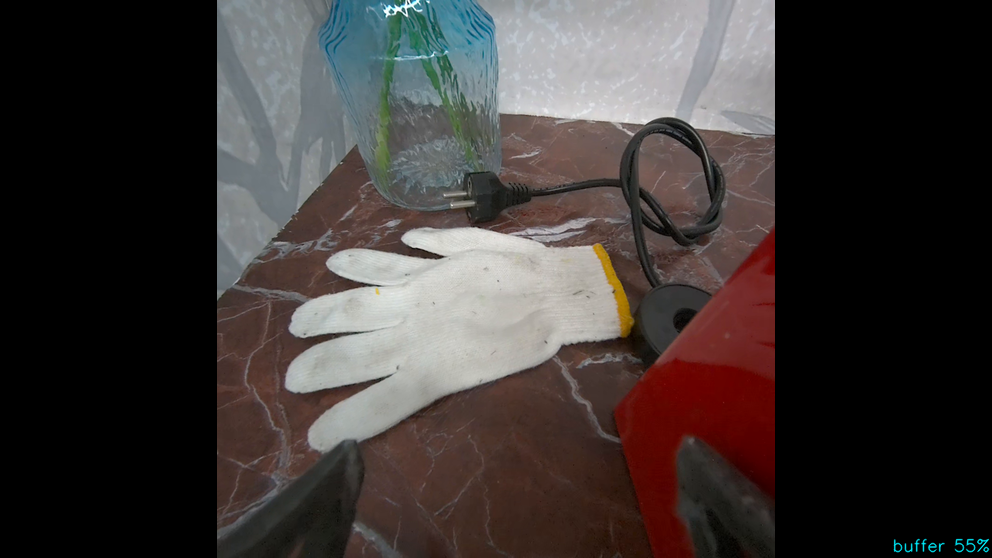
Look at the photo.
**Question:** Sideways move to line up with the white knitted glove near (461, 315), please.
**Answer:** Left: 3.6 centimeters

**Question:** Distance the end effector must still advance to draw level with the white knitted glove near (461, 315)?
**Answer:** Roughly 10.5 centimeters

